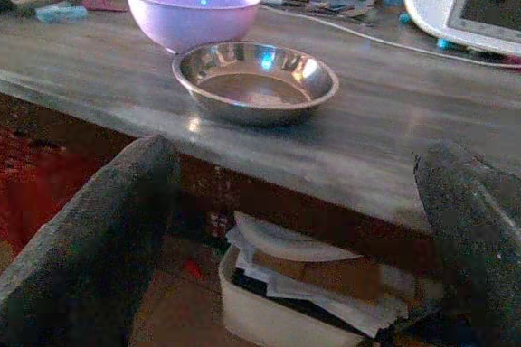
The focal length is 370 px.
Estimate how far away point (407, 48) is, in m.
0.521
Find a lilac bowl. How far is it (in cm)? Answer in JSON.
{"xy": [184, 13], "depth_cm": 33.5}
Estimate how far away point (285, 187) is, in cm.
25.3
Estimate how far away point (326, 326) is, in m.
0.689
